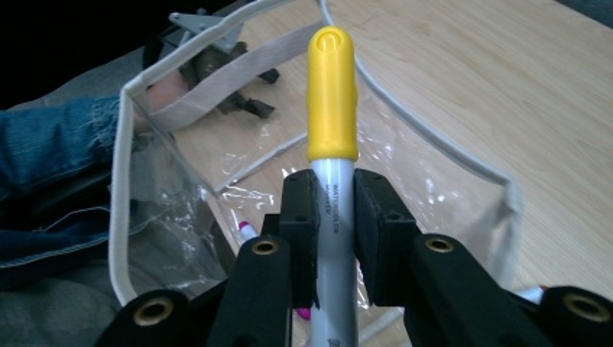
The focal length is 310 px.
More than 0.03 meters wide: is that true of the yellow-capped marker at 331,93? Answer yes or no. No.
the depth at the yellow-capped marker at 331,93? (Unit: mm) 115 millimeters.
